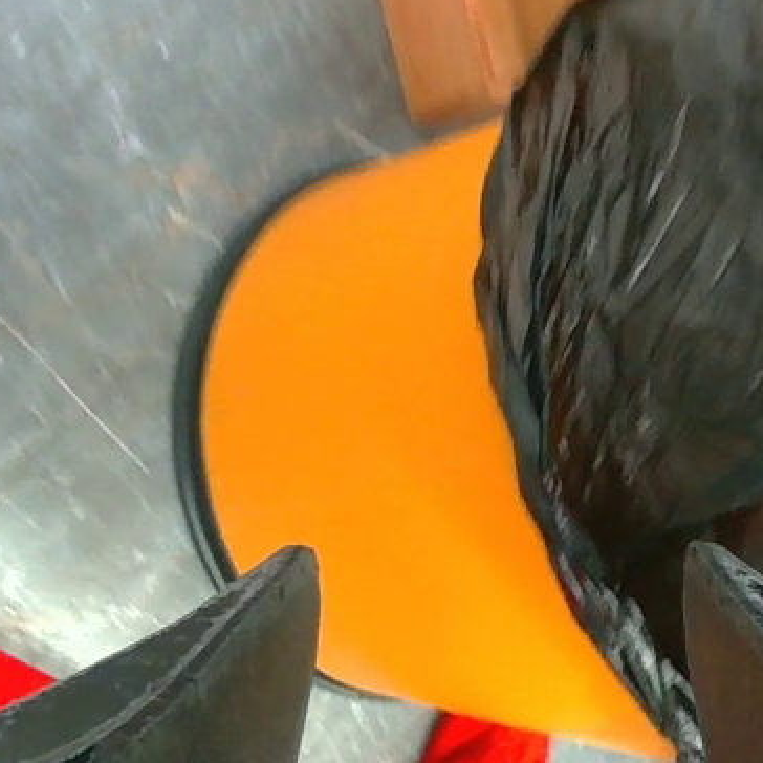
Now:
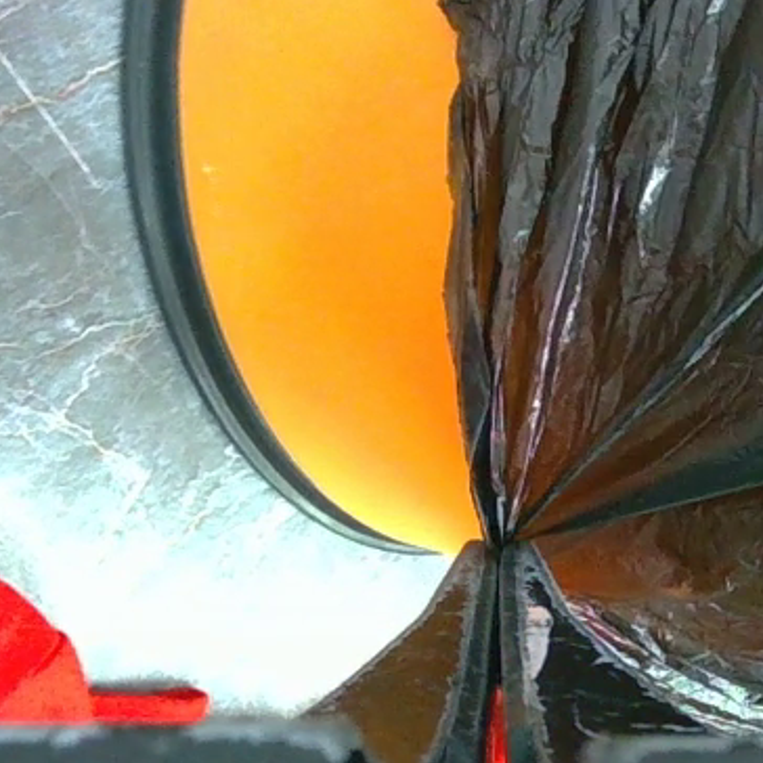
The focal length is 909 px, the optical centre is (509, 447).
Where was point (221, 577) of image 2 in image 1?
hidden
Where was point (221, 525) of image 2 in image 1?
hidden
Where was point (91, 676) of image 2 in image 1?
out of view
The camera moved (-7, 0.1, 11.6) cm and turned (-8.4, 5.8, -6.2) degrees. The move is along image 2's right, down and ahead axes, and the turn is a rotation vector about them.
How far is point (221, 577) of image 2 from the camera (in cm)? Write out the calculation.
Match in image 1: hidden, so can't triangulate
Estimated depth: about 22.0 cm
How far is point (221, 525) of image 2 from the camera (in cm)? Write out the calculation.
Match in image 1: hidden, so can't triangulate
Estimated depth: about 21.7 cm
